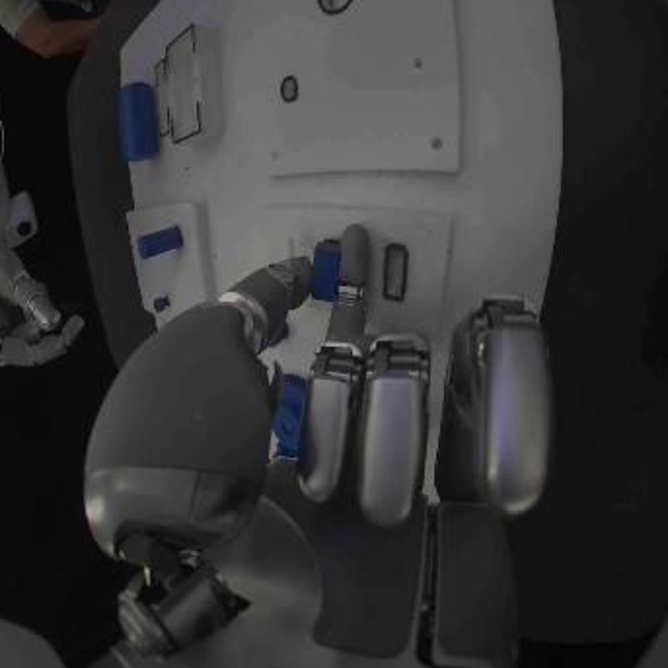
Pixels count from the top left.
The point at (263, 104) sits 13 cm from the camera.
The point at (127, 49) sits 17 cm from the camera.
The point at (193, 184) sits 19 cm from the camera.
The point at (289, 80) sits 12 cm from the camera.
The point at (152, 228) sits 22 cm from the camera.
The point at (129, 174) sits 24 cm from the camera.
